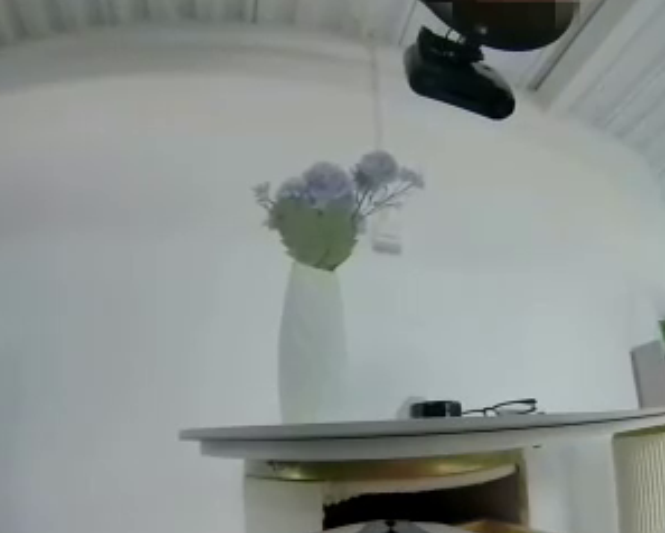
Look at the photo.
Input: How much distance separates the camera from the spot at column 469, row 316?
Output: Somewhere near 0.958 meters.
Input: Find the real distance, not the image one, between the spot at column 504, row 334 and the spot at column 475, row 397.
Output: Best guess: 0.239 meters.
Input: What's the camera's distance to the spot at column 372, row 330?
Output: About 0.891 meters.
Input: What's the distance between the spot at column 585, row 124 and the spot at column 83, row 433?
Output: It comes to 2.782 meters.
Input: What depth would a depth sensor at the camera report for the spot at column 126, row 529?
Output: Roughly 0.570 meters from the viewpoint.
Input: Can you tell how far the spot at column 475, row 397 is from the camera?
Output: It's roughly 0.831 meters from the lens.
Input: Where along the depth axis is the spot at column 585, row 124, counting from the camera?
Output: Around 1.804 meters.
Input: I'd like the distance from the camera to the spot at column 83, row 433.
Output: It's 0.666 meters away.
